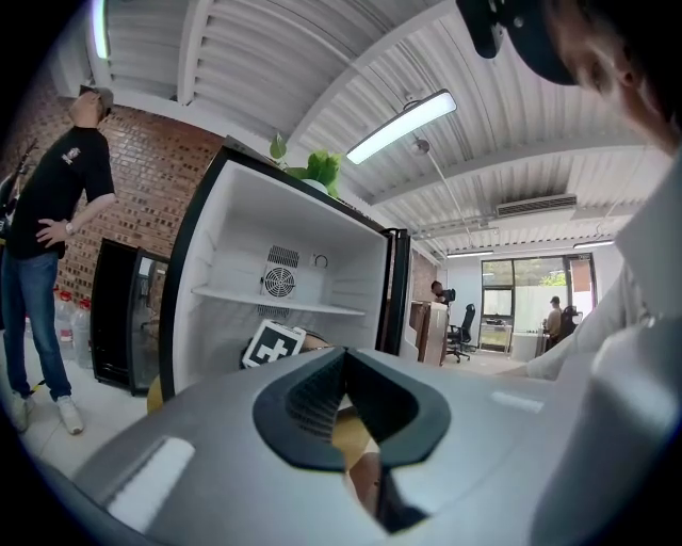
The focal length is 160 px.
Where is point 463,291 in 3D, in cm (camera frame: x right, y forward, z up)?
(340.9, 400.7, -60.7)

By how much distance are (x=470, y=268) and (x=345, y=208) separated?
515.8 cm

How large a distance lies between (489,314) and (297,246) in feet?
17.579

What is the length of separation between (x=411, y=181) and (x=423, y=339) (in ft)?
7.779

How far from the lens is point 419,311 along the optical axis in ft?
4.911

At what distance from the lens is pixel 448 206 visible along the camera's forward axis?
2.825 m

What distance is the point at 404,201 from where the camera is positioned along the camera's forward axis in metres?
2.972

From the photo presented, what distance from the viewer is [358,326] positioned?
0.405 m

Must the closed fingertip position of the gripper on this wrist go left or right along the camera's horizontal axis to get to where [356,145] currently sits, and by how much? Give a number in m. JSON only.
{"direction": "right", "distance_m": 0.132}

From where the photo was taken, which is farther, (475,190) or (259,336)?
(475,190)

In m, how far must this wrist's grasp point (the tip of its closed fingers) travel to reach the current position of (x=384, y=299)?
0.282

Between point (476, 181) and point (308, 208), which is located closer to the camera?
point (308, 208)

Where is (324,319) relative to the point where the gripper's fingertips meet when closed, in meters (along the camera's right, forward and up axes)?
(-0.068, 0.396, -0.104)

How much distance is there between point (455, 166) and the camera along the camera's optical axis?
5.955 ft

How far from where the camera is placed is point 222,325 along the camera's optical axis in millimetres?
331

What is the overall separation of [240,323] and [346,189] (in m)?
2.790

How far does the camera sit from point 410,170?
2186 mm

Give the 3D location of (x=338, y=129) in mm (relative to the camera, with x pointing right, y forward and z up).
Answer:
(-61, 1668, 1770)

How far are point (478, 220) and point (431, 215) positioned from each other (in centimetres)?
104.8

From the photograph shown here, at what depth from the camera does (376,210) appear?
3.202m

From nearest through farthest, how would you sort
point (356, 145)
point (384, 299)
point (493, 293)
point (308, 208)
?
point (308, 208)
point (384, 299)
point (356, 145)
point (493, 293)

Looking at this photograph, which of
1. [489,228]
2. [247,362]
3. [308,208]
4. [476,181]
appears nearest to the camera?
[247,362]

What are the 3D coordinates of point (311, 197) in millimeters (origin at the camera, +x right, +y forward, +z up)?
(-56, 275, 130)

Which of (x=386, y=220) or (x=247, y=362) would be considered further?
(x=386, y=220)

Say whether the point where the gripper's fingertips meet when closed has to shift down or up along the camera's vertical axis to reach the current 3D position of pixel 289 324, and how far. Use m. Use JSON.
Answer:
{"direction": "down", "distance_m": 0.103}

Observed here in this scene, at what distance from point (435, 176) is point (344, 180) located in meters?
1.466

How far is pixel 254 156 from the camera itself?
0.208 metres
